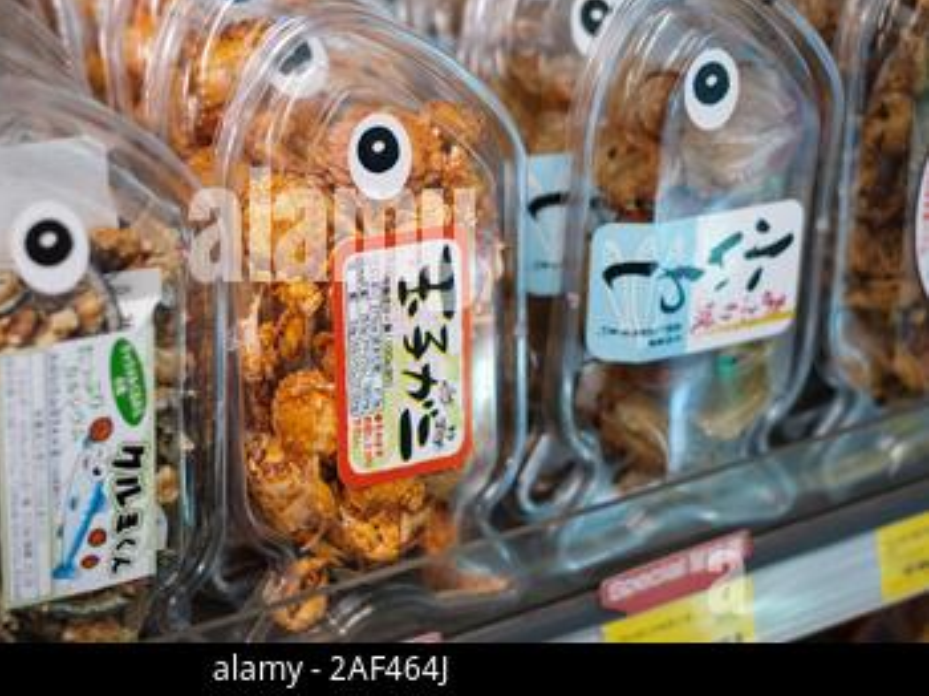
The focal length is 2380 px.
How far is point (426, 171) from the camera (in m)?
0.673
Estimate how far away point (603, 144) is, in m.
0.718
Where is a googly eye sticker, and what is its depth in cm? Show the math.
Pixel: (49, 248)
Edges: (38, 203), (59, 293)
Size in pixels = sqrt((59 - 38)^2 + (293 - 203)^2) = 92 px
True size ≈ 2.4 cm
Depth = focal length * true size / size in pixels = 2380 * 2.4 / 92 = 62.1 cm
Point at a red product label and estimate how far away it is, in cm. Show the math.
Pixel: (678, 575)
Edges: (603, 604), (749, 548)
Size in pixels = sqrt((749 - 603)^2 + (604 - 548)^2) = 156 px
True size ≈ 4.7 cm
Depth = focal length * true size / size in pixels = 2380 * 4.7 / 156 = 71.7 cm
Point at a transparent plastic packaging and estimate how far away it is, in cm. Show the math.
Pixel: (431, 317)
Edges: (367, 14), (372, 567)
Size in pixels = sqrt((372 - 367)^2 + (567 - 14)^2) = 553 px
True size ≈ 15.6 cm
Depth = focal length * true size / size in pixels = 2380 * 15.6 / 553 = 67.1 cm
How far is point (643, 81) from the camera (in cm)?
71.2
